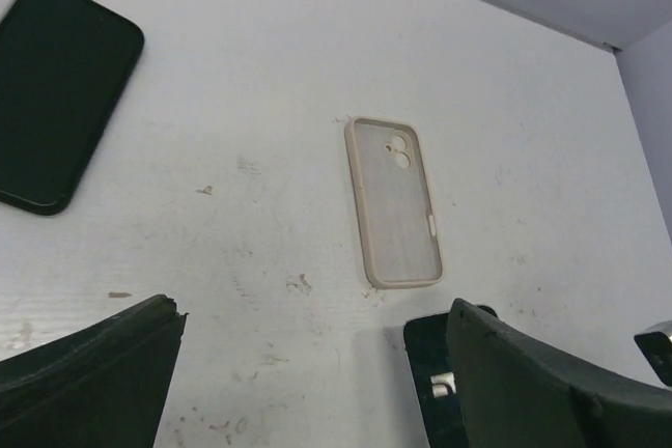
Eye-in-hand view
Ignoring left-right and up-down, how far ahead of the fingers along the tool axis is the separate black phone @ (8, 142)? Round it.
13 centimeters

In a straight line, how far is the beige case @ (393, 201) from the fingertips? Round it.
26 centimeters

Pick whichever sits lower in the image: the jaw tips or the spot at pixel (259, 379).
the spot at pixel (259, 379)

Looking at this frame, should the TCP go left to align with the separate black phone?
yes

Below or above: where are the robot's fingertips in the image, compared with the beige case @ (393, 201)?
below

